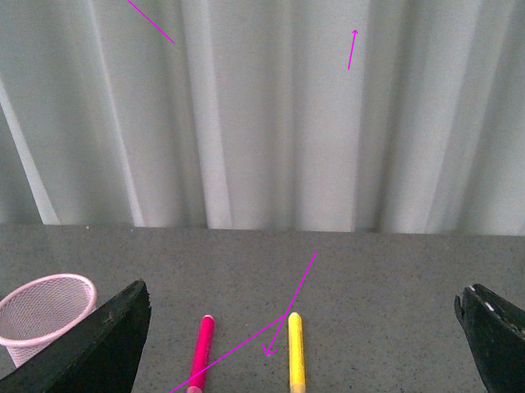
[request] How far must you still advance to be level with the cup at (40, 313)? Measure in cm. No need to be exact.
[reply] roughly 20 centimetres
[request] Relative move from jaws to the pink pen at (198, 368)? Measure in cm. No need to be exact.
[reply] 8 centimetres to the left, then 27 centimetres down, then 18 centimetres forward
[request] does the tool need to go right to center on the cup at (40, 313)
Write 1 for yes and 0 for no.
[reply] 0
